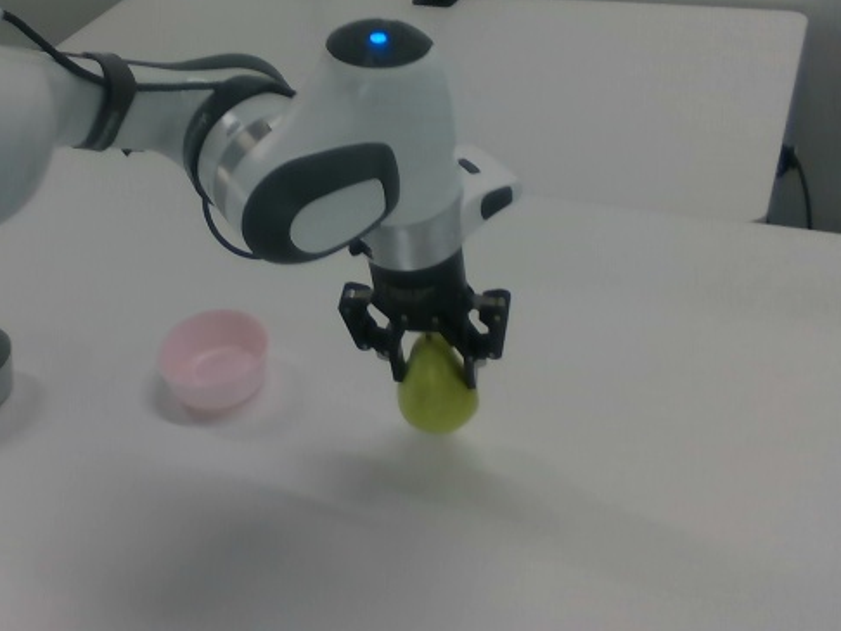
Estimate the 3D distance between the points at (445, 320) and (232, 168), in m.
0.254
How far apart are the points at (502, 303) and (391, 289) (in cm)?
9.6
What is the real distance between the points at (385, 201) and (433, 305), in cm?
14.5
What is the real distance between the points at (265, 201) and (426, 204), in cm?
13.0
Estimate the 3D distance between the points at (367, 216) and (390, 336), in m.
0.207
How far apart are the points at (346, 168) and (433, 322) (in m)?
0.221
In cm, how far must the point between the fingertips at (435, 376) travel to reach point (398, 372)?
3.3
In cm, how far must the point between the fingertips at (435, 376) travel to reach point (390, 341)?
7.1
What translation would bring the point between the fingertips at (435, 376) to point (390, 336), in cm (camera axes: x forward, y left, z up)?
-4.9, 4.4, 4.0
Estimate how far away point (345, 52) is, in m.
0.675
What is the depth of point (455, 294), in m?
0.816
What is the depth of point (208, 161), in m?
0.711
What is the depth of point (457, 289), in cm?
81.6
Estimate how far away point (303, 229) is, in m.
0.679
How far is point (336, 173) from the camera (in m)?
0.670
